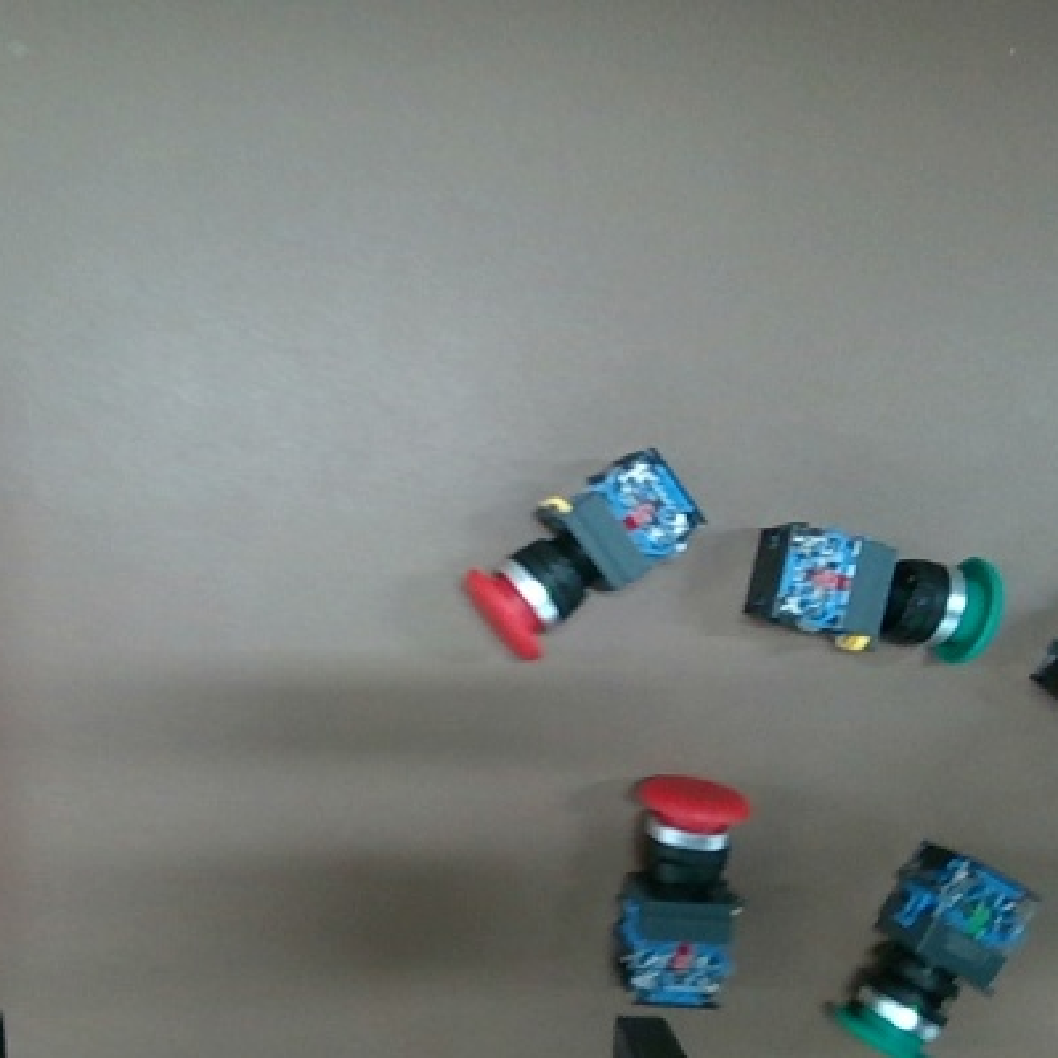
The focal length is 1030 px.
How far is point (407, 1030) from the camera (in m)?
0.39
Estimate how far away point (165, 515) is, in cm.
36.4
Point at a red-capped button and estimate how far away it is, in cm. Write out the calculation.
Position in the image: (701, 807)
Endpoints: (637, 791), (745, 818)
Size in the image = √((745 - 637)² + (818 - 791)²) = 111 px
Physical size ≈ 3.7 cm
Distance = focal length · physical size / size in the image = 1030 · 3.7 / 111 = 34.3 cm
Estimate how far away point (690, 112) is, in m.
0.36
